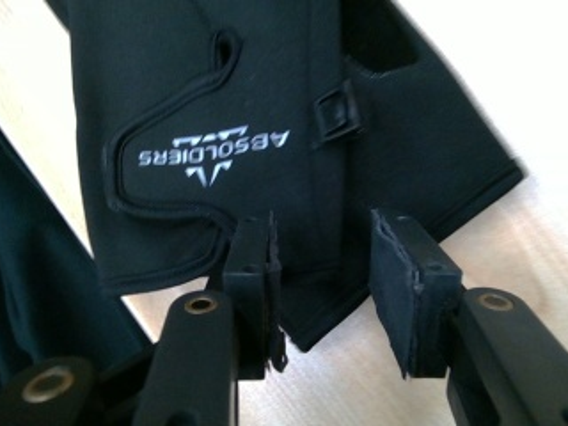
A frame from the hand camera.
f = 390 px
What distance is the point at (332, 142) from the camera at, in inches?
The z-distance from the camera to the point at (332, 142) is 4.2 in.
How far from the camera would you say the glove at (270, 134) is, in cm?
Along the camera's viewing axis, the glove at (270, 134) is 12.4 cm out.
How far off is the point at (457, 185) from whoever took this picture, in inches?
The point at (457, 185) has a depth from the camera of 4.8 in.
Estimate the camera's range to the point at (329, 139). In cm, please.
The distance from the camera to the point at (329, 139) is 10.4 cm.
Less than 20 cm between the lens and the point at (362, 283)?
Yes
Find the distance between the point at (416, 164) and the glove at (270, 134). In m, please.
The vector from the point at (416, 164) to the glove at (270, 134) has a length of 0.048 m.
